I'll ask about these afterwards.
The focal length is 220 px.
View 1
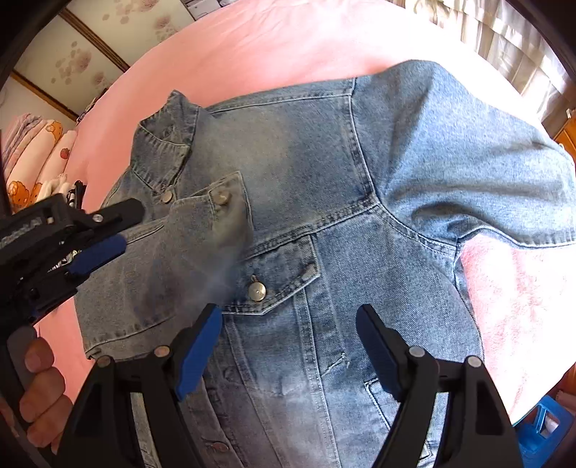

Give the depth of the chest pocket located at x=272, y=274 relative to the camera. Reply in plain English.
About 18.7 cm.
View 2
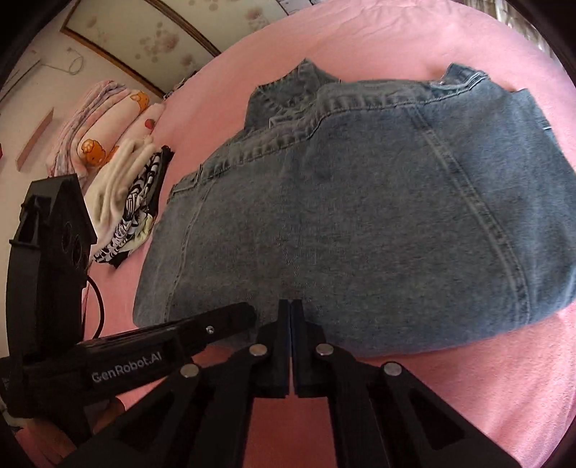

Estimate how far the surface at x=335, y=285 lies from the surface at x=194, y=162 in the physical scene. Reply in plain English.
Around 38.5 cm, point to point.
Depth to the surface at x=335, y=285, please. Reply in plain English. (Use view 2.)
About 12.9 cm from the camera.
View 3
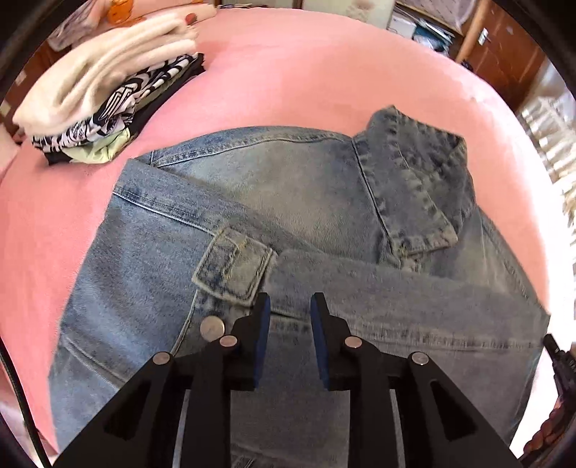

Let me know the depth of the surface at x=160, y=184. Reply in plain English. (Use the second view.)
Maybe 45.6 cm.
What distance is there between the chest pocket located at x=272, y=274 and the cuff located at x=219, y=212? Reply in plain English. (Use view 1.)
They're about 8.2 cm apart.
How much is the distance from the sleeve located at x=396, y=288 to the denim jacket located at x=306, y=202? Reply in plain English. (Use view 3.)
~10.0 cm
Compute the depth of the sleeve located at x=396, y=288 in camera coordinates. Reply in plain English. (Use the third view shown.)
Roughly 15.6 cm.
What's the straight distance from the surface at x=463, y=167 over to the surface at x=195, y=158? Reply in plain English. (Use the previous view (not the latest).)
Roughly 44.2 cm in a straight line.
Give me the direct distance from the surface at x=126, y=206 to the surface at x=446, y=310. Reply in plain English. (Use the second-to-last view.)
Around 53.1 cm, point to point.
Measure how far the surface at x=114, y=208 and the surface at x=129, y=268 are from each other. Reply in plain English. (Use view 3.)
About 7.6 cm.
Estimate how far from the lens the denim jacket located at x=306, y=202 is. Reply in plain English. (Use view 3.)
Around 17.7 cm.
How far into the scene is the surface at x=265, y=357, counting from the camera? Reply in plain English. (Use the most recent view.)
13.3 cm.
